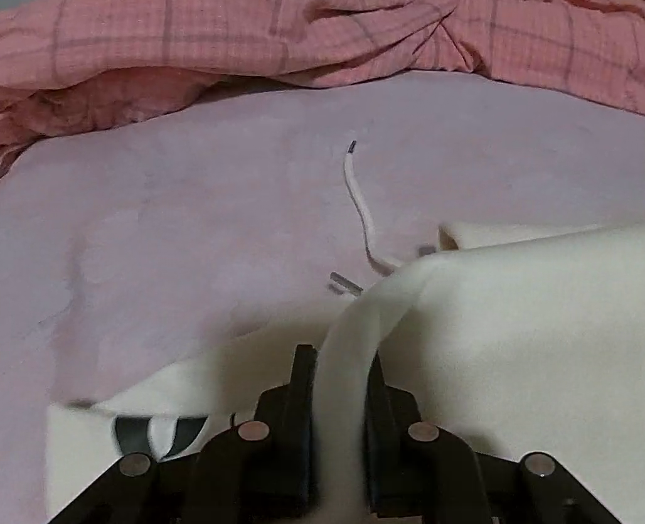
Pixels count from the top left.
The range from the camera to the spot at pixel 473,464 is 0.064 m.
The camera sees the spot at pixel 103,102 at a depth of 0.349 m.
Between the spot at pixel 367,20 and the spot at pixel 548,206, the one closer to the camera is the spot at pixel 548,206.
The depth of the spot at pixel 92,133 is 0.365 m.
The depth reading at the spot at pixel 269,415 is 0.087 m.
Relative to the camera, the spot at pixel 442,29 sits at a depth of 0.417 m.
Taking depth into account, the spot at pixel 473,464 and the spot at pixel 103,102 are 0.449 m apart.
